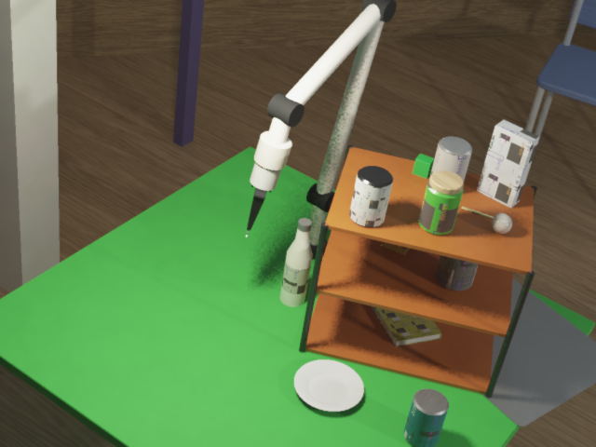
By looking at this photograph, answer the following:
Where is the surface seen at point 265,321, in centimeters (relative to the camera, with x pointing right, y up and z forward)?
(-7.5, -22.8, 233.8)

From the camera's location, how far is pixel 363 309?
2.401 m

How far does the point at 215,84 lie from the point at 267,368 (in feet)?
7.923

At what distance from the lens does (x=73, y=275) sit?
7.813 ft

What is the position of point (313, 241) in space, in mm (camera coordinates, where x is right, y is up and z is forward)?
(39, -46, 2530)

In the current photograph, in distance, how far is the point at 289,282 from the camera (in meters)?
2.353

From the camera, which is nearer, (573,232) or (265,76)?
(573,232)

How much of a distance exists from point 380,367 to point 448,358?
16.7 centimetres

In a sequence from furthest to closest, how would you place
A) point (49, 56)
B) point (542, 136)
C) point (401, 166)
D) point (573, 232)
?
point (542, 136), point (573, 232), point (49, 56), point (401, 166)

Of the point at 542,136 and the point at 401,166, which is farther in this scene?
the point at 542,136

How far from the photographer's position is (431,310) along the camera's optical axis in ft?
7.088

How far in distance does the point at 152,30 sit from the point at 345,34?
2.485 metres

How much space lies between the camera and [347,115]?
7.727 ft

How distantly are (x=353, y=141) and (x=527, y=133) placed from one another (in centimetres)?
208.9

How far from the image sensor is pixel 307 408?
7.016ft

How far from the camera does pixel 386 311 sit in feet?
7.808

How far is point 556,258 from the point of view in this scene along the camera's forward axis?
3.718 meters
